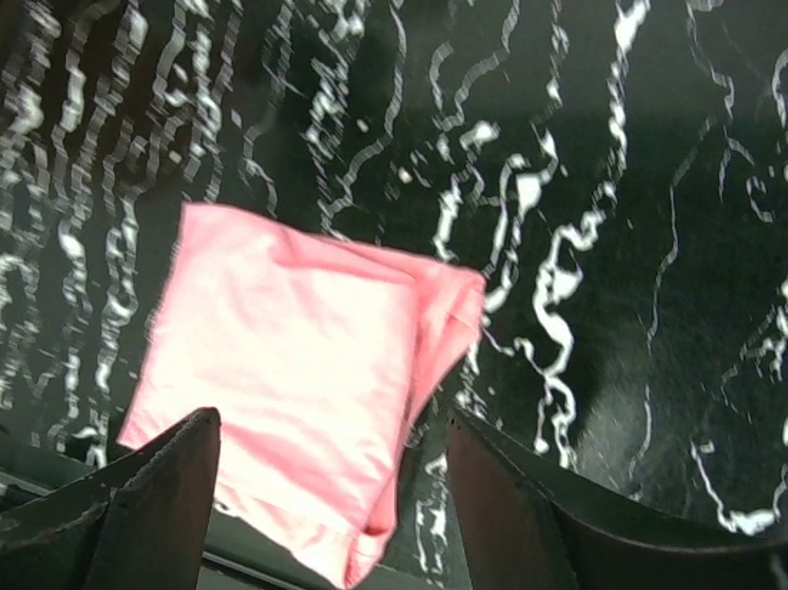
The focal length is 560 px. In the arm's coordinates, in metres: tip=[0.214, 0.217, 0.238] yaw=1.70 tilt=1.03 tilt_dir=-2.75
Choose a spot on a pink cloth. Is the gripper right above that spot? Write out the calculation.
Pink cloth: at (318, 340)
Where the gripper would land: (471, 414)
Offset right in the picture ≈ -0.087 m
Offset up in the picture ≈ 0.047 m
Picture right, in the arm's axes = (cos(yaw), sin(yaw)) = (cos(1.70), sin(1.70)) = (-0.129, 0.992)
Picture up, in the arm's axes = (-sin(yaw), cos(yaw)) = (-0.992, -0.129)
Move = offset right × picture right + offset up × picture up = -0.087 × (-0.129, 0.992) + 0.047 × (-0.992, -0.129) = (-0.035, -0.092) m
New position = tip + move = (0.214, 0.217) + (-0.035, -0.092) = (0.179, 0.125) m
Distance to move = √((-0.035)² + (-0.092)²) = 0.098 m
Lined up (within 0.02 m)? 0.098 ≥ 0.02, so no
